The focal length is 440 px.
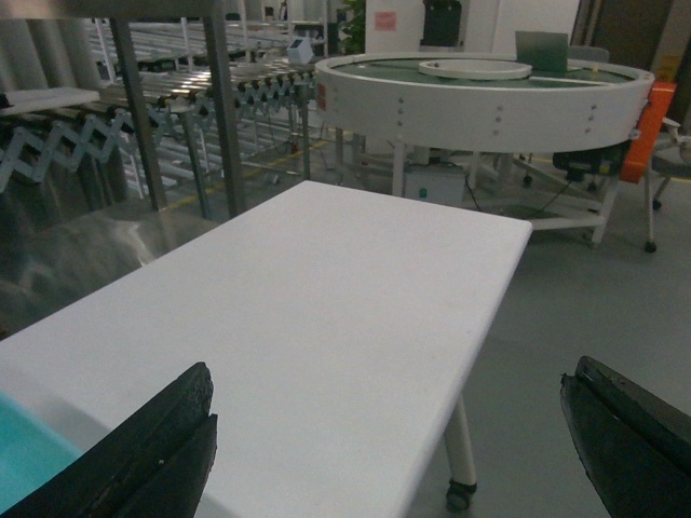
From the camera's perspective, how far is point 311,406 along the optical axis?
0.412 metres

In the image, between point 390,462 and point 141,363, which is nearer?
point 390,462

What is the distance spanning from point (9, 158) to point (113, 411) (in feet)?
4.206

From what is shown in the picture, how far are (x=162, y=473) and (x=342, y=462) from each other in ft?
1.012

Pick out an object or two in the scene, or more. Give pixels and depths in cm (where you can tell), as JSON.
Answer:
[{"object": "white table", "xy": [325, 303], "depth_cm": 56.4}, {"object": "blue box", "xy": [27, 464]}]

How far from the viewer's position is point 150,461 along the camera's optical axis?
74mm

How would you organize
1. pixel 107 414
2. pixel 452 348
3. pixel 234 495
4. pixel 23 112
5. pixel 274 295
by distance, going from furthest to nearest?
1. pixel 23 112
2. pixel 274 295
3. pixel 452 348
4. pixel 107 414
5. pixel 234 495

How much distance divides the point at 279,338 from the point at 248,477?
0.584 feet

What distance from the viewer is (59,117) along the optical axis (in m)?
1.445

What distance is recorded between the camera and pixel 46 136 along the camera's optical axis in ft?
4.513

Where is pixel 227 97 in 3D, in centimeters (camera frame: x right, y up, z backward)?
(-33.4, 45.0, -112.5)

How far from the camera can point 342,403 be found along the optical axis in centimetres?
41.7

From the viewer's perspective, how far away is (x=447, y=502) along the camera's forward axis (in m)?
1.105

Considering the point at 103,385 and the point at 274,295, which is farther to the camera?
the point at 274,295

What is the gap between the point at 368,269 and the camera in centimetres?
64.3

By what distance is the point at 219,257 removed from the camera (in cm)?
66.8

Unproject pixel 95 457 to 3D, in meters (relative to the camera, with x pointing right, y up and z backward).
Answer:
(-0.043, -0.031, -0.072)

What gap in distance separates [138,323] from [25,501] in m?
0.505
